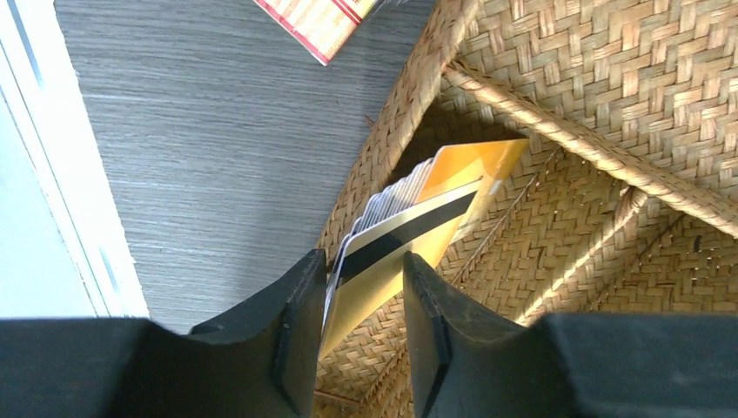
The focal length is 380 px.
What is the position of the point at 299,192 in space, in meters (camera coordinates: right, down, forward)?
(-0.037, -0.010, 0.203)

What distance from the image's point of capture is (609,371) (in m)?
0.031

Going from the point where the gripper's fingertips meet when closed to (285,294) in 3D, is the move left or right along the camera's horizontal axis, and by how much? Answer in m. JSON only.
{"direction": "left", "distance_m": 0.018}

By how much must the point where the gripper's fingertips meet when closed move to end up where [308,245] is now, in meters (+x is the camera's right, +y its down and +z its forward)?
(-0.032, 0.002, 0.072)

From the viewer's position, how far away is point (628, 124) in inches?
6.66

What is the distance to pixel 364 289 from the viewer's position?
13.9cm

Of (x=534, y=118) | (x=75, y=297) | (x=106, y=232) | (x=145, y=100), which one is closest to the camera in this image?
(x=534, y=118)

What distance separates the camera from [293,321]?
0.281 feet

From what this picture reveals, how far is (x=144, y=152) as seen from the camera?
19.4 centimetres

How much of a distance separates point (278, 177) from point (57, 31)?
11.5 cm

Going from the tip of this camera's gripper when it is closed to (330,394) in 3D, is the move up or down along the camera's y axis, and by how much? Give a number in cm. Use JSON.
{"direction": "down", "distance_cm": 12.4}

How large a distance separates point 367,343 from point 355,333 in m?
0.012

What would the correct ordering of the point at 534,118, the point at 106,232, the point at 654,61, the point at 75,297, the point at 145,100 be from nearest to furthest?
1. the point at 534,118
2. the point at 654,61
3. the point at 145,100
4. the point at 106,232
5. the point at 75,297

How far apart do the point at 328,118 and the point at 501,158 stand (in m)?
0.082

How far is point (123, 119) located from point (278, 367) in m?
0.170

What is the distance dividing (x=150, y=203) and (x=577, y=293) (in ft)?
0.810

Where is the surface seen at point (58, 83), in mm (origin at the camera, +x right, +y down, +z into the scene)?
(-152, -62, 182)

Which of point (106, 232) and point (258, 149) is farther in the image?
point (106, 232)

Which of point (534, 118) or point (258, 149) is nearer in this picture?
point (534, 118)

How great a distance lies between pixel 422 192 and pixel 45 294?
0.303 m

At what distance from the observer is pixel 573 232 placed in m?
0.176

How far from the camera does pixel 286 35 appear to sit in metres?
0.163

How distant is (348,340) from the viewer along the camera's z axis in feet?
0.846

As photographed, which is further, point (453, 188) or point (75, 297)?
point (75, 297)

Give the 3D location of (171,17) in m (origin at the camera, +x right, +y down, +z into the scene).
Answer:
(-0.085, -0.083, 0.160)

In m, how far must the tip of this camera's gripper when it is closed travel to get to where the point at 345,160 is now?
0.061

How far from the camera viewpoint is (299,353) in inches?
3.65
